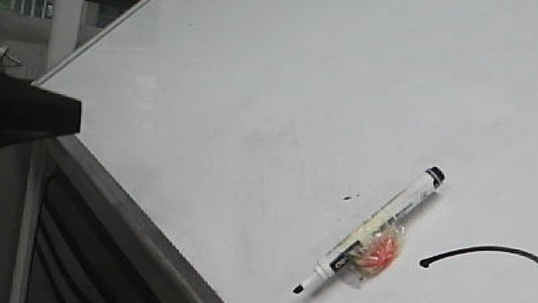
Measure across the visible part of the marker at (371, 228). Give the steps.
Actual size ≈ 13.7 cm
Edges: (294, 293), (440, 172)
Size in pixels = √((440 - 294)² + (293 - 172)²) = 190 px
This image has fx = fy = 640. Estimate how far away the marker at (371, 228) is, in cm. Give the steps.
Distance from the camera = focal length · actual size / size in pixels = 640 · 13.7 / 190 = 46.1 cm
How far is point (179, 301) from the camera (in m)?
0.529
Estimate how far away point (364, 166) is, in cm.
53.2
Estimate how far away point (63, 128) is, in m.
0.437
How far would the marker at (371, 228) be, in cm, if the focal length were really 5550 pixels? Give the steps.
Distance from the camera = focal length · actual size / size in pixels = 5550 · 13.7 / 190 = 400.2 cm
